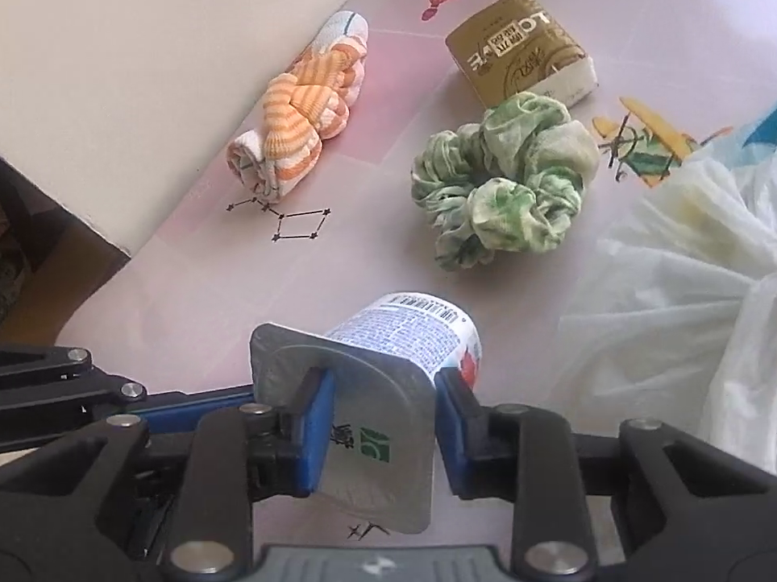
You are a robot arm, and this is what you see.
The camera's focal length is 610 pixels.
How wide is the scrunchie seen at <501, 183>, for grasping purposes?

about 78 mm

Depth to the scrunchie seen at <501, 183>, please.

about 228 mm

